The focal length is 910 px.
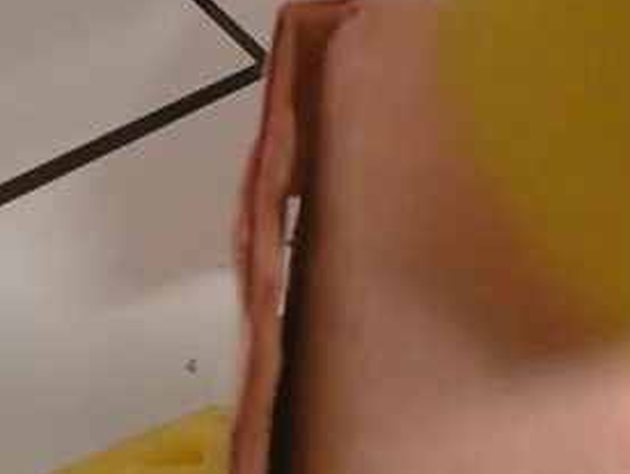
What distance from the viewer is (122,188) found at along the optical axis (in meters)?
0.158

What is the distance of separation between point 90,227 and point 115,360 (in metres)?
0.025

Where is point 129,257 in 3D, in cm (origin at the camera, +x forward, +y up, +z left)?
(15.0, -0.3, 3.1)

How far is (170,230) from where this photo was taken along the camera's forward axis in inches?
6.14

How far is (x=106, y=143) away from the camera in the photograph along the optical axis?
0.163 meters

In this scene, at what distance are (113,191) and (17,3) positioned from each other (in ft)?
0.165

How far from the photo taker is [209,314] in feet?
0.488

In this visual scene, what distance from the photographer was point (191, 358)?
143mm

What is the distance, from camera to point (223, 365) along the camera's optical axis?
0.474 ft

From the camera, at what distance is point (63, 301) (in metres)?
0.143

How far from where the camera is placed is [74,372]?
0.449ft

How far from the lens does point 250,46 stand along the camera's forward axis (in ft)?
0.613

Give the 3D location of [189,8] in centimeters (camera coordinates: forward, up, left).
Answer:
(18.9, 4.9, 2.7)

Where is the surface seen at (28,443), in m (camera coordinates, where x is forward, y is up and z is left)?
(0.129, -0.029, 0.040)
